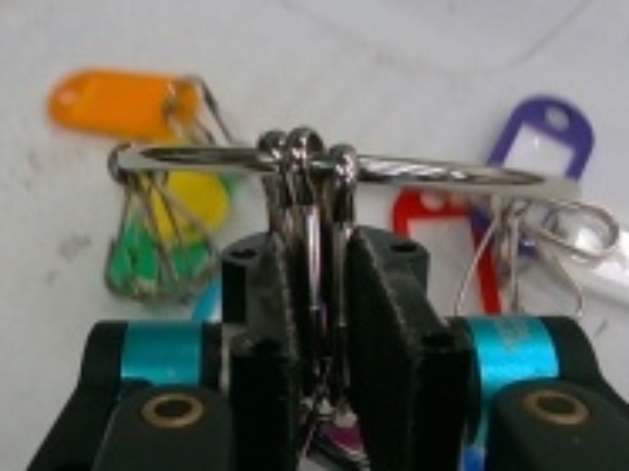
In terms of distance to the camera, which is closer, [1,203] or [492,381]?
[492,381]

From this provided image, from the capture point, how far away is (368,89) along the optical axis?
0.207 m

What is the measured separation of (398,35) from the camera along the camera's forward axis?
0.217 meters

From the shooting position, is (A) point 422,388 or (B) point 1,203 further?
(B) point 1,203

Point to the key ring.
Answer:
(321, 173)

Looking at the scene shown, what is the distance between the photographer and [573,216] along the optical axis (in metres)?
0.178

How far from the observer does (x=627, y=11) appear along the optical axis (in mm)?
216

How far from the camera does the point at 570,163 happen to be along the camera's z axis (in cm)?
18.9

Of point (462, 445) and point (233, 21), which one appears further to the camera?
point (233, 21)

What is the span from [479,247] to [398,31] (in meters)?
0.077

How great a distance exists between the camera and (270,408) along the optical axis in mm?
78

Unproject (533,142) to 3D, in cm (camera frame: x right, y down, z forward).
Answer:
(5.5, -2.3, 19.3)

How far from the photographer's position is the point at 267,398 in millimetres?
78

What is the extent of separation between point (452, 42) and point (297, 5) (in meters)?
0.048

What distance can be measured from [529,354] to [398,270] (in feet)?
0.068

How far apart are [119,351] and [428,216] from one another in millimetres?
111

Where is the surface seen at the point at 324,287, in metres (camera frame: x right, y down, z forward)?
(0.001, 0.009, 0.123)

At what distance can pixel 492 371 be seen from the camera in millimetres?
82
